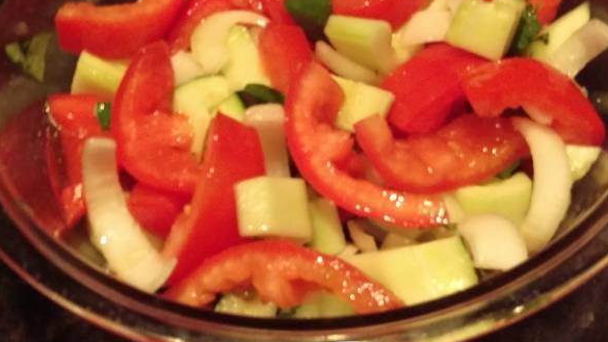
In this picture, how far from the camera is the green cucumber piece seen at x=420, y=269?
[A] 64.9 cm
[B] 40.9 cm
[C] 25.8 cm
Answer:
B
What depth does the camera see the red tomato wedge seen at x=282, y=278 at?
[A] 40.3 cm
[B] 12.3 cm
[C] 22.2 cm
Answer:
A
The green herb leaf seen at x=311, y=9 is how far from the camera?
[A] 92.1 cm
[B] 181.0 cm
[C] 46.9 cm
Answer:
C
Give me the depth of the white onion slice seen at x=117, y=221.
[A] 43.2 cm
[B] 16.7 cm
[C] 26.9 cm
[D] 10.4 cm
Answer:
A
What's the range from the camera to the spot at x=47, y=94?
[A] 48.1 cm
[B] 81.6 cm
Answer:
A
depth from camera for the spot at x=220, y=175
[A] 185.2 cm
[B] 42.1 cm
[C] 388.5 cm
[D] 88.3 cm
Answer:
B
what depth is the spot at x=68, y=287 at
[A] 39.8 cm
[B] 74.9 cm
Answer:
A
